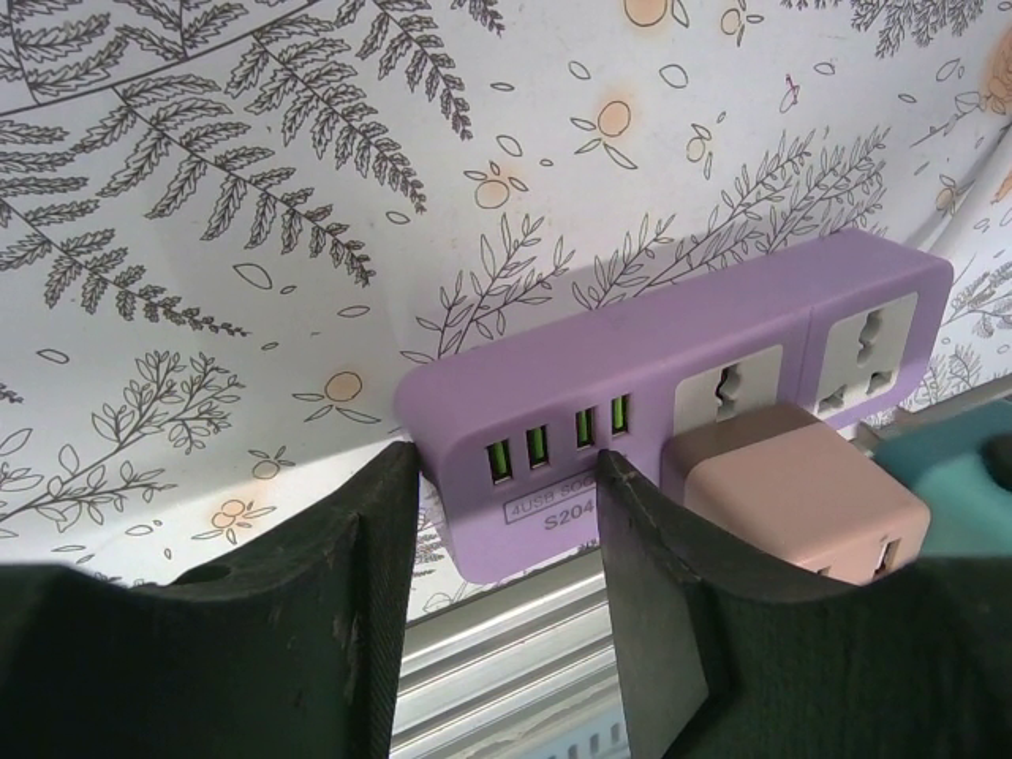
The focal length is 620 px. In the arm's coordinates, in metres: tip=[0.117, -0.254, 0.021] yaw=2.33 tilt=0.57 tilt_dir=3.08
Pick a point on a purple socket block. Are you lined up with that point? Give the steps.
Purple socket block: pixel (633, 356)
Going straight down, the gripper lands at: (505, 458)
Offset right in the image: about 0.031 m
Offset up in the image: about 0.023 m
Image right, in the arm's axes = (cos(yaw), sin(yaw)) = (cos(2.33), sin(2.33)) = (-0.688, 0.725)
Image up, in the arm's axes = (-sin(yaw), cos(yaw)) = (-0.725, -0.688)
Move = offset right * image right + offset up * image up = 0.031 * (-0.688, 0.725) + 0.023 * (-0.725, -0.688) = (-0.038, 0.007) m
Goal = tip + move = (0.117, -0.254) + (-0.038, 0.007) = (0.079, -0.247) m
Length of the move = sqrt((-0.038)^2 + 0.007^2) = 0.039 m
Lined up (within 0.02 m)? 0.039 >= 0.02, so no
